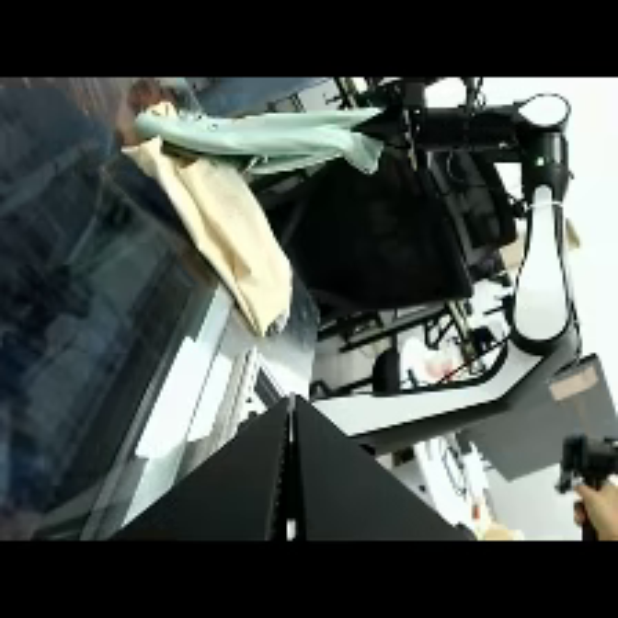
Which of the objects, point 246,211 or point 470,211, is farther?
point 470,211

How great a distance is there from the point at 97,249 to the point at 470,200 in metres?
1.146

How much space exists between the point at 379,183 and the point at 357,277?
0.268m

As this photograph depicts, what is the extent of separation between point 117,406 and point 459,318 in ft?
8.622

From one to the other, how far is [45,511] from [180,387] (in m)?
0.260

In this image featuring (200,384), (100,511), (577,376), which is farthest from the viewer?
(577,376)

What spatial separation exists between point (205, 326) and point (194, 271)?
0.081m

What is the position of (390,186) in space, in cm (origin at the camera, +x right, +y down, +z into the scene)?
(25.8, -33.7, 167.3)

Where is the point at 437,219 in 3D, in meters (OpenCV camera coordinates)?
(0.365, -0.246, 1.624)

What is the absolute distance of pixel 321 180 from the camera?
1.773 metres

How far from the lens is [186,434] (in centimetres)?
74.7

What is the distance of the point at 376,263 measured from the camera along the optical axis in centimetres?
177.1

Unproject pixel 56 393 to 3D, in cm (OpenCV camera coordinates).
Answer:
(-20.6, 6.6, 58.9)

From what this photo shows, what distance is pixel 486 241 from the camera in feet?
5.466

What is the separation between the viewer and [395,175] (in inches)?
65.19

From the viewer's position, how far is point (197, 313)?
87.0 centimetres

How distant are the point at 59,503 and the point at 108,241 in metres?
0.306

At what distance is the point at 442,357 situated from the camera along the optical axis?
213.7 cm

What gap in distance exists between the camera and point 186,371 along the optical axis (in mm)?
797

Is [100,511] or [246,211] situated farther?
[246,211]

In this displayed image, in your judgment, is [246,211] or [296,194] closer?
[246,211]

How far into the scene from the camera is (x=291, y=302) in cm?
120.1

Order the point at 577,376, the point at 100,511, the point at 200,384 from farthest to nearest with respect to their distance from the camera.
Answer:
the point at 577,376 → the point at 200,384 → the point at 100,511
